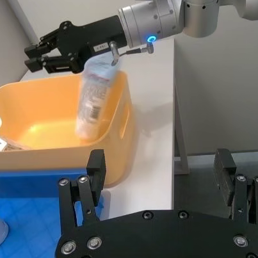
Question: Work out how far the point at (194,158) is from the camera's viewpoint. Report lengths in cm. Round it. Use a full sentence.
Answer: The range from the camera to the point at (194,158) is 157 centimetres.

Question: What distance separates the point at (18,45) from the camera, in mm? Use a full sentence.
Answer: The distance between the lens and the point at (18,45) is 923 millimetres.

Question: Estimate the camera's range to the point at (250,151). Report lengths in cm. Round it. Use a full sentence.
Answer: The point at (250,151) has a depth from the camera of 147 centimetres.

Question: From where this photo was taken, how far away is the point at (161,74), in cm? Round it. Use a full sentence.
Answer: The camera sees the point at (161,74) at a depth of 76 centimetres.

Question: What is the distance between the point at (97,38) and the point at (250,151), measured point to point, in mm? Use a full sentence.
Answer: The vector from the point at (97,38) to the point at (250,151) has a length of 1390 millimetres.

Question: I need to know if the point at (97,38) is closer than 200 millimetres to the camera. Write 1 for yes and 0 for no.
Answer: 0

